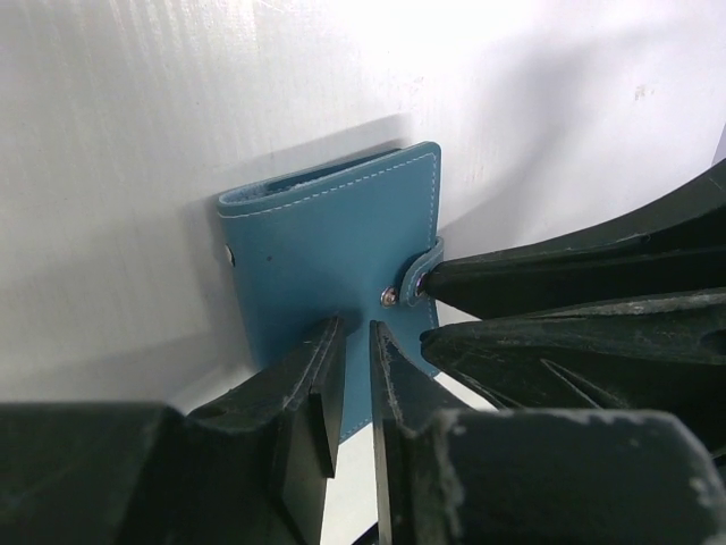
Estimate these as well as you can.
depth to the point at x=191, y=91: 4 in
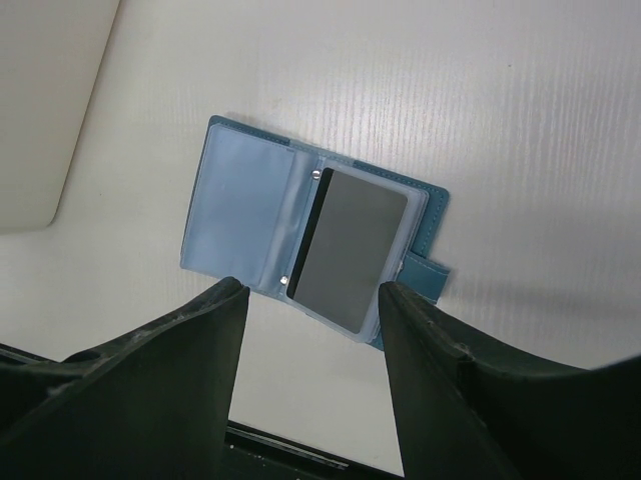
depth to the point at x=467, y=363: 3 in
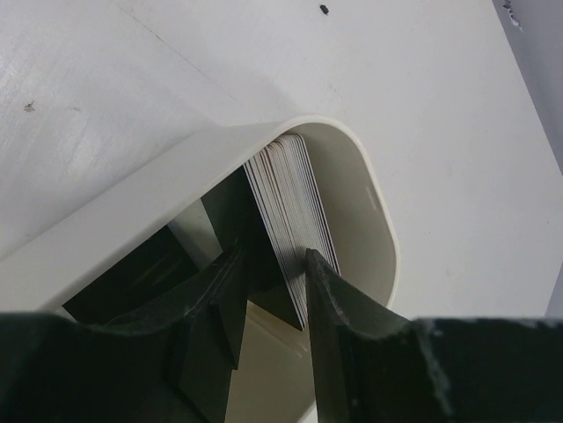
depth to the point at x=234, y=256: 5 in
